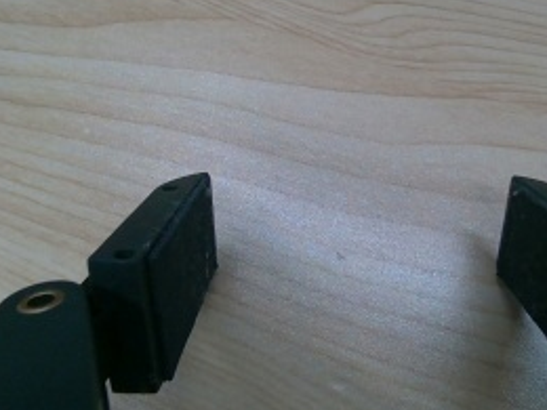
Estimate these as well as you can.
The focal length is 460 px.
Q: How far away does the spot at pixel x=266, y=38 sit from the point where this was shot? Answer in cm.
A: approx. 13.7 centimetres
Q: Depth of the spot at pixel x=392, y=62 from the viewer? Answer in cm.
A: approx. 12.9 centimetres
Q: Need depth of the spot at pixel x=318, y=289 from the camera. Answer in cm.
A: approx. 10.2 centimetres
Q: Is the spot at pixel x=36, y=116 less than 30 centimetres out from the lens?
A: yes
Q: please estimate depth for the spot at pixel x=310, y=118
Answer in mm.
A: approx. 122 millimetres
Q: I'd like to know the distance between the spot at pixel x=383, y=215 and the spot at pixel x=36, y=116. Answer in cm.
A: approx. 9.7 centimetres
